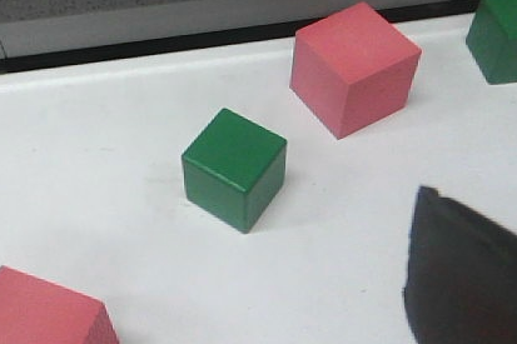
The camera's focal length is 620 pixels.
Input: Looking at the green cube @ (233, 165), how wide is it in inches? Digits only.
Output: 2.6
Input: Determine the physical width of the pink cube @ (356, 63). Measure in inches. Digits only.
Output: 3.4
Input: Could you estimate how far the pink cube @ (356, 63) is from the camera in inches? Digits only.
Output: 15.9
